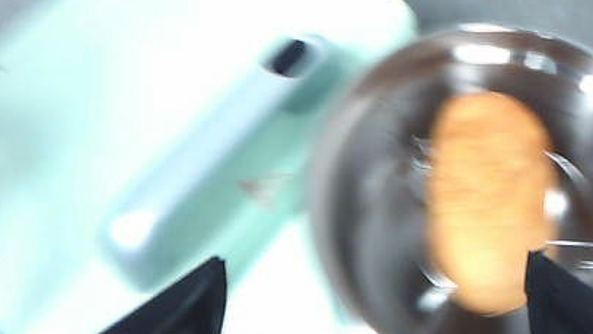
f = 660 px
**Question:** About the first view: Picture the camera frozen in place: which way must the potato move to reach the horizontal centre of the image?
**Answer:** Left

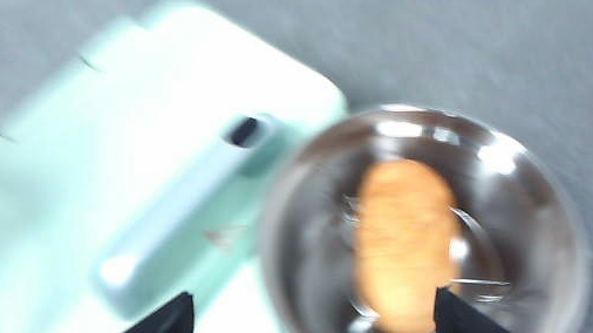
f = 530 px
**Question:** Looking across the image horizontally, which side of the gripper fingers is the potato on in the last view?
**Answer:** Right

